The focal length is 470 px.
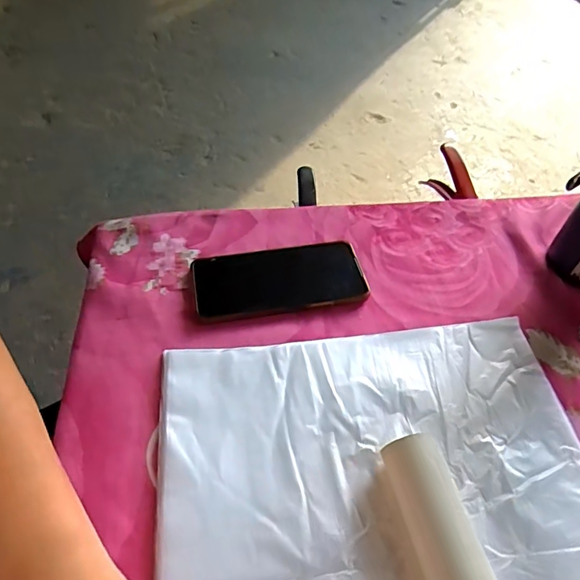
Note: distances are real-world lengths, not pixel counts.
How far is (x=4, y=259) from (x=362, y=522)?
131.6cm

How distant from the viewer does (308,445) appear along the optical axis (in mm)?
352

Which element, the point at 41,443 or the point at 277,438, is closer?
the point at 41,443

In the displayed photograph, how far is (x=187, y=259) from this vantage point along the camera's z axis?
1.543 feet

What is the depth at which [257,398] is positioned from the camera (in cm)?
37.0

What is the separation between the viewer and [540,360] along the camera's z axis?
0.410 metres

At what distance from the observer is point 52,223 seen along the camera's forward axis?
132.7 centimetres

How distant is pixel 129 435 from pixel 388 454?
19.5cm

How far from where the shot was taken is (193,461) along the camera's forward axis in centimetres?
34.1

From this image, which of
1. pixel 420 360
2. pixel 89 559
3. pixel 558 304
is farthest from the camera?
pixel 558 304

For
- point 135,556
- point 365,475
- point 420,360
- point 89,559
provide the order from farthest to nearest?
point 420,360, point 365,475, point 135,556, point 89,559

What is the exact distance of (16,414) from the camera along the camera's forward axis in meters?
0.290

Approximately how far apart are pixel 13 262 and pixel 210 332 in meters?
1.118

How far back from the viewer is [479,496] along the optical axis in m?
0.332

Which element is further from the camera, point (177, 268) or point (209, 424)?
point (177, 268)

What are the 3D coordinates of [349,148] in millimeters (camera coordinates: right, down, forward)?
(196, -469, 1553)

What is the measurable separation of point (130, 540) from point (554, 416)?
32.2cm

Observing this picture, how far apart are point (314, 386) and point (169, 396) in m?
0.115

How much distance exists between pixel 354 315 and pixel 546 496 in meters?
0.196

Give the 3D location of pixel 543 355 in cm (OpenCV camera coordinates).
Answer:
(21.9, 5.7, 41.4)

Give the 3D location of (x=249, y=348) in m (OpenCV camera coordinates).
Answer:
(-0.034, 0.050, 0.401)

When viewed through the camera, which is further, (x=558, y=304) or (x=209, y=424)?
(x=558, y=304)

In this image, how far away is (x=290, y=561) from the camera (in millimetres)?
304
